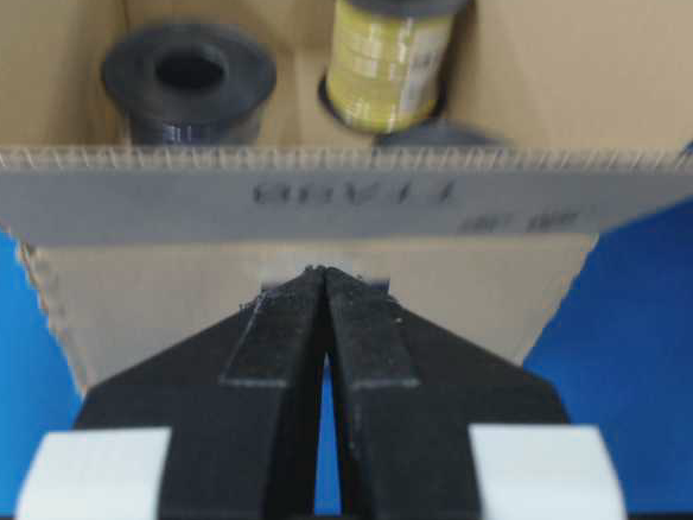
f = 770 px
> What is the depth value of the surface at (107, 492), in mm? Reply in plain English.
The z-distance from the camera to the surface at (107, 492) is 77 millimetres.
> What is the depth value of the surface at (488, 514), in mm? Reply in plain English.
The z-distance from the camera to the surface at (488, 514) is 79 millimetres.
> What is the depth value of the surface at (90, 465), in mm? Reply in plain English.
The z-distance from the camera to the surface at (90, 465) is 79 millimetres.
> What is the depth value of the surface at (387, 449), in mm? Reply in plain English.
The z-distance from the camera to the surface at (387, 449) is 82 millimetres.
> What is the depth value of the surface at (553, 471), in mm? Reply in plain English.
The z-distance from the camera to the surface at (553, 471) is 80 millimetres.
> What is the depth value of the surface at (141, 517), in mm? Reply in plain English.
The z-distance from the camera to the surface at (141, 517) is 77 millimetres.
